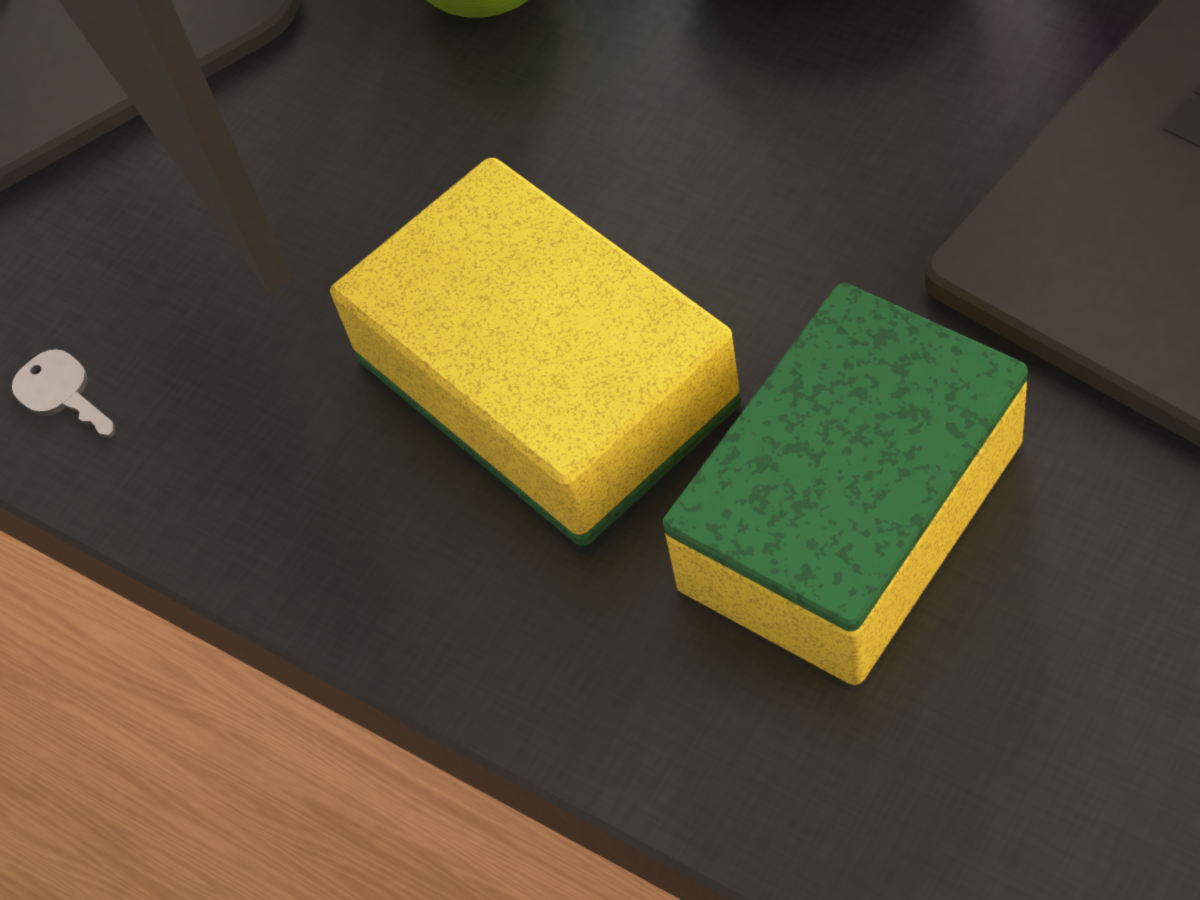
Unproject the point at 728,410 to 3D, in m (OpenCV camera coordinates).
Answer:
(0.040, -0.012, 0.628)

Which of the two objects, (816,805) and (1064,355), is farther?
(1064,355)

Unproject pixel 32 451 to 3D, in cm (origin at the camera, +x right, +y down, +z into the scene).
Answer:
(-18.7, 0.0, 66.1)

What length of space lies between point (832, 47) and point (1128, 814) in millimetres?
298

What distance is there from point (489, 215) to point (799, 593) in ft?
0.556

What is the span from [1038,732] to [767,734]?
0.076 meters

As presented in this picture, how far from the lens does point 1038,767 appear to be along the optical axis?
1.824 feet

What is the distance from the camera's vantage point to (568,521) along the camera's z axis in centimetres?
60.2

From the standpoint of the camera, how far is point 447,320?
0.617 metres

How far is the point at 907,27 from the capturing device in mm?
709

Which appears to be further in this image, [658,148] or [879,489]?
[658,148]

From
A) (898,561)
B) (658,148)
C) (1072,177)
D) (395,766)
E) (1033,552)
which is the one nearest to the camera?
(898,561)

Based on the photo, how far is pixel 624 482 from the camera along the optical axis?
1.987 ft

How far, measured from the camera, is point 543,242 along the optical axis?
0.629 meters

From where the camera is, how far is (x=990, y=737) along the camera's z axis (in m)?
0.562

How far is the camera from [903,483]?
1.848 ft

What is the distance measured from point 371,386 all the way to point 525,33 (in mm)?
159

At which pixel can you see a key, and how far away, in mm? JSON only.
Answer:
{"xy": [58, 389], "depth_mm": 670}
